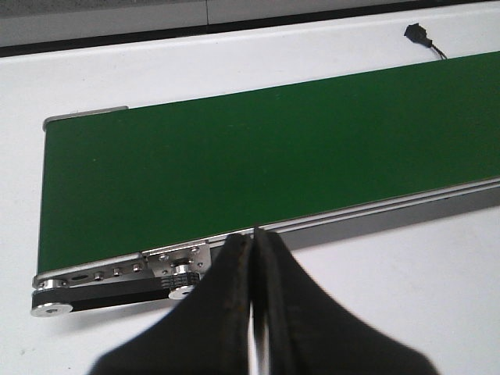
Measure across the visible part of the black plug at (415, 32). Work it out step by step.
Actual size ≈ 4.3 cm
Edge pixels: (407, 26), (432, 45)
Size in the image = √((432 - 407)² + (45 - 26)²) = 31 px
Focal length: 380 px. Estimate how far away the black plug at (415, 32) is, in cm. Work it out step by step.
Depth = focal length · actual size / size in the image = 380 · 4.3 / 31 = 52.7 cm
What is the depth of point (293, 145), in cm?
35.7
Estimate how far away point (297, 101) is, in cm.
38.6
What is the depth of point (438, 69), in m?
0.415
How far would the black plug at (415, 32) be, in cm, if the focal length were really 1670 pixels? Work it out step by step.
Depth = focal length · actual size / size in the image = 1670 · 4.3 / 31 = 231.6 cm
